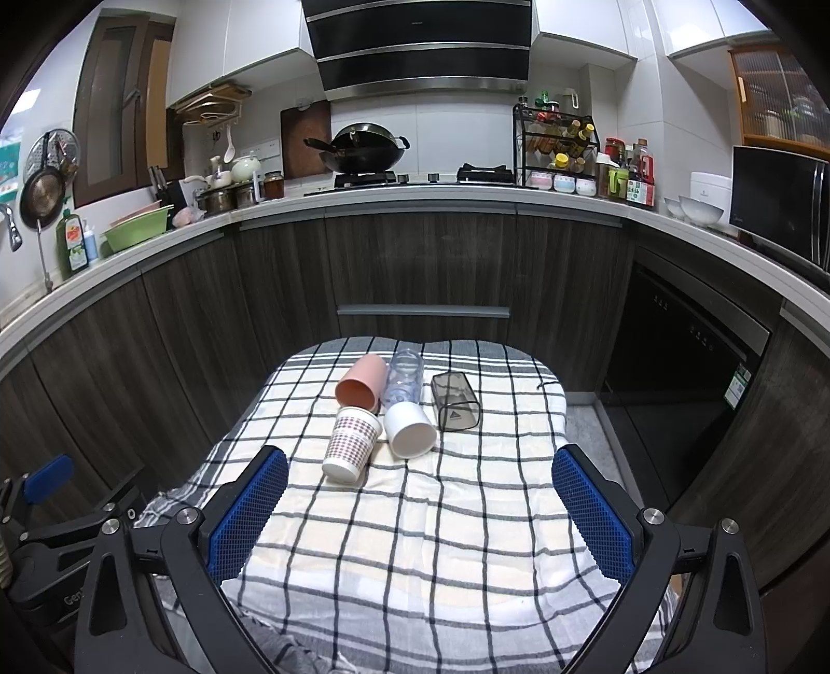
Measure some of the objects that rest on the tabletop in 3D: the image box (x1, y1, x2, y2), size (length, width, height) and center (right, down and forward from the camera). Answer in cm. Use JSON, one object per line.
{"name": "patterned paper cup", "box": [322, 406, 382, 483], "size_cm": [9.1, 6.3, 6.7], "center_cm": [-8.5, 15.6, 41.9]}
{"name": "white cup", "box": [384, 401, 438, 459], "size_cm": [6.9, 5.7, 6.4], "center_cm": [-1.0, 13.7, 45.2]}

